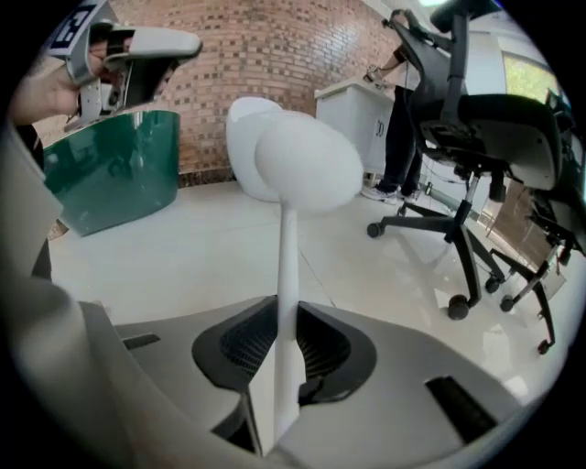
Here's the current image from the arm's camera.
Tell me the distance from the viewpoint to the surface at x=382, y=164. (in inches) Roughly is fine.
approximately 41 in

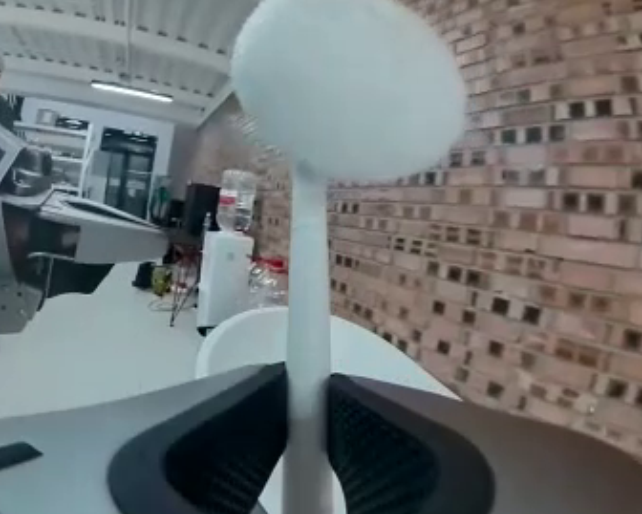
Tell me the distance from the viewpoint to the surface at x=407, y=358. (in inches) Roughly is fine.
approximately 39 in

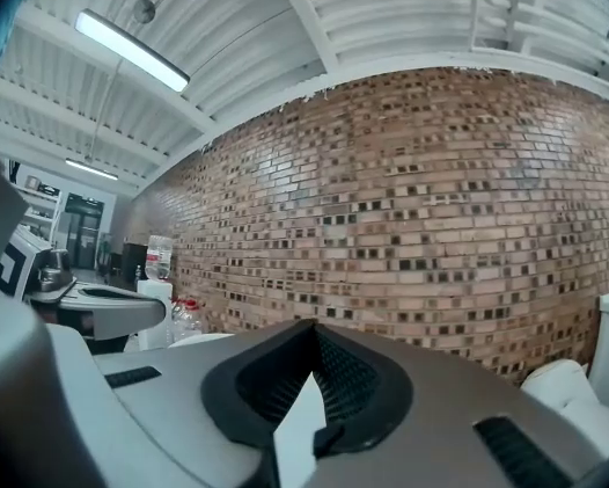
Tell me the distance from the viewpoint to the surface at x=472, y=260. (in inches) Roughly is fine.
approximately 23 in

